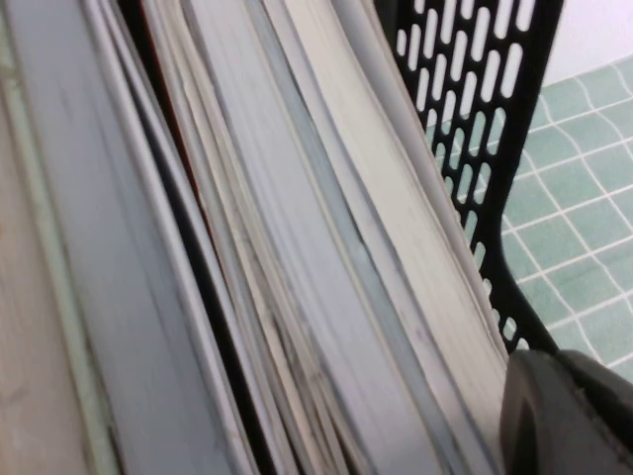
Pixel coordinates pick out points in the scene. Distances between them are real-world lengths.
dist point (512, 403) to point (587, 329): 41.3 cm
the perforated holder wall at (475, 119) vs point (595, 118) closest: The perforated holder wall at (475, 119)
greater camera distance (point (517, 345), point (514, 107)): Point (517, 345)
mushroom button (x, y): Mushroom button not visible
